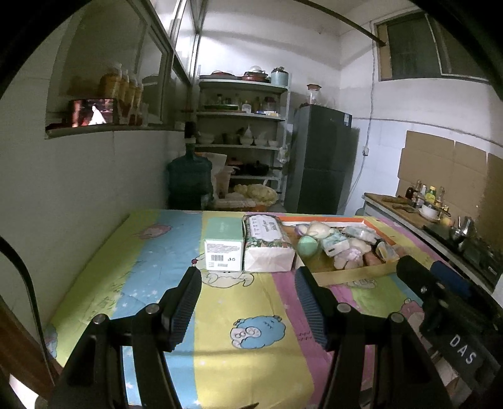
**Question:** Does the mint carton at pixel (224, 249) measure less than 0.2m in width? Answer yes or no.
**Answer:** yes

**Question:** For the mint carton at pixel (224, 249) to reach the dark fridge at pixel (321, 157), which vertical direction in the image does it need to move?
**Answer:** up

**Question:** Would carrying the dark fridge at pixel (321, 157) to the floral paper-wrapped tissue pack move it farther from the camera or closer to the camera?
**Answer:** closer

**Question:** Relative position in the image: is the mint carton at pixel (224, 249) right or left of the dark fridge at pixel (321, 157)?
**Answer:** left

